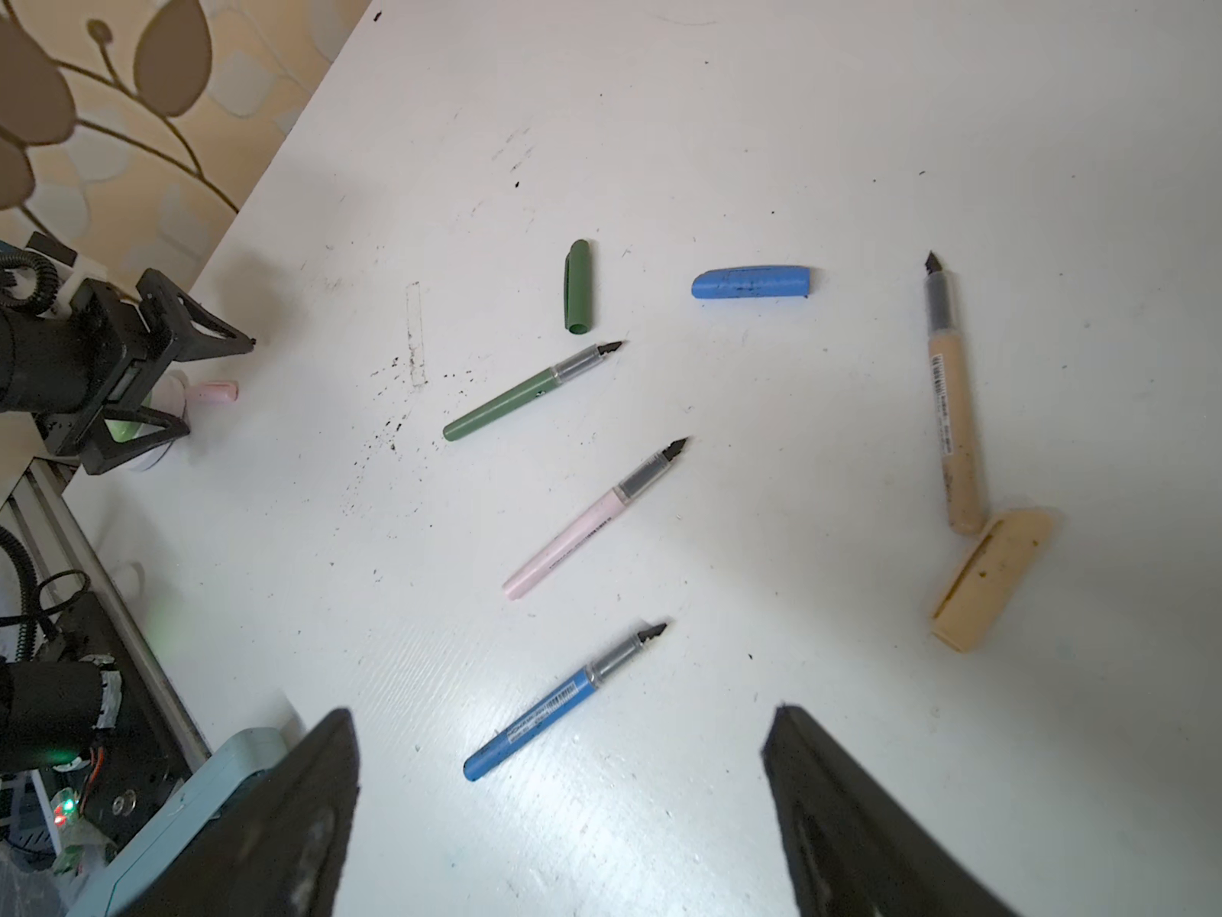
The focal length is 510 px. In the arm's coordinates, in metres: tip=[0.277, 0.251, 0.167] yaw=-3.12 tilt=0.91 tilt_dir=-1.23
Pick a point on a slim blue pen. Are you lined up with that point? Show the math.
Slim blue pen: pixel (544, 715)
Going straight down, the gripper lands at: (691, 695)
Gap right in the image ≈ -0.069 m
Gap up in the image ≈ -0.009 m
Image right, in the arm's axes = (cos(yaw), sin(yaw)) = (cos(-3.12), sin(-3.12)) = (-1.000, -0.022)
Image up, in the arm's axes = (-sin(yaw), cos(yaw)) = (0.022, -1.000)
Move = gap right * image right + gap up * image up = -0.069 * (-1.000, -0.022) + (-0.009) * (0.022, -1.000) = (0.069, 0.011) m
Goal = tip + move = (0.277, 0.251) + (0.069, 0.011) = (0.346, 0.262) m
Length of the move = sqrt(0.069^2 + 0.011^2) = 0.070 m
Lined up (within 0.02 m)? 0.070 >= 0.02, so no
